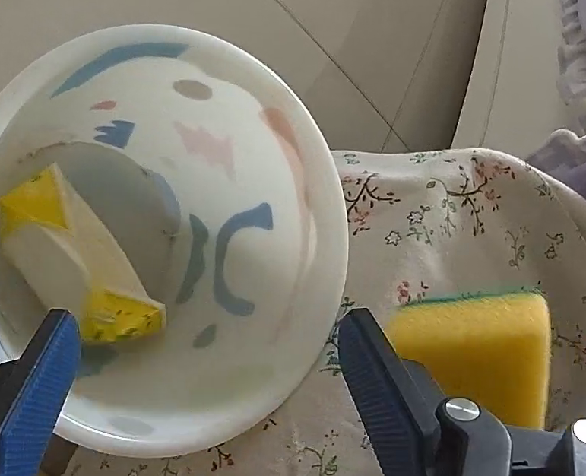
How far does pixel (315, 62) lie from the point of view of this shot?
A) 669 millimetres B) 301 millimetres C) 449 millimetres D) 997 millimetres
A
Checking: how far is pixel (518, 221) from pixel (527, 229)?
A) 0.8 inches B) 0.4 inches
B
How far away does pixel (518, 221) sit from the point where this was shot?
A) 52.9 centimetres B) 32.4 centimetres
B
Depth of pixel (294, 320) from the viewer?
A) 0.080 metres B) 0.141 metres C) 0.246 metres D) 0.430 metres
C
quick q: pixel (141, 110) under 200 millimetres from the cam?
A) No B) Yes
A
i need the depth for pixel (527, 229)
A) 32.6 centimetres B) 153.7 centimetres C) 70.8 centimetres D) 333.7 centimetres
A
